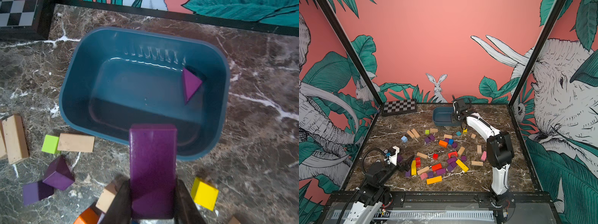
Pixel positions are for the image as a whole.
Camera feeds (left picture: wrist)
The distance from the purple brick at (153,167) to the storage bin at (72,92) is 8.0 inches.
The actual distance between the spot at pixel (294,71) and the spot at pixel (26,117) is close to 21.3 inches.
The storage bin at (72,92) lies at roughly 8.6 inches from the camera.
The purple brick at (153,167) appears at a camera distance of 3.1 inches.
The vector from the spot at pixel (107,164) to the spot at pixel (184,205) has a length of 8.1 inches.
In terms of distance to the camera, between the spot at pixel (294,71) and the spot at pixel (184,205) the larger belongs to the spot at pixel (294,71).
